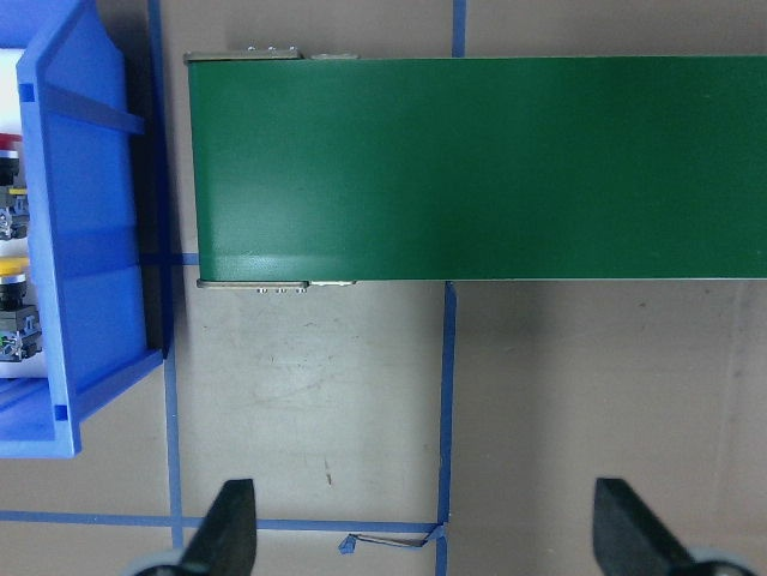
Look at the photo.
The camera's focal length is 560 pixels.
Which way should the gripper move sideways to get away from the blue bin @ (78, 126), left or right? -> right
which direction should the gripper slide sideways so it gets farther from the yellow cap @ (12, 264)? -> right
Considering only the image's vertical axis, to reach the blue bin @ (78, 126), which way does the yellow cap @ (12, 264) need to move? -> up
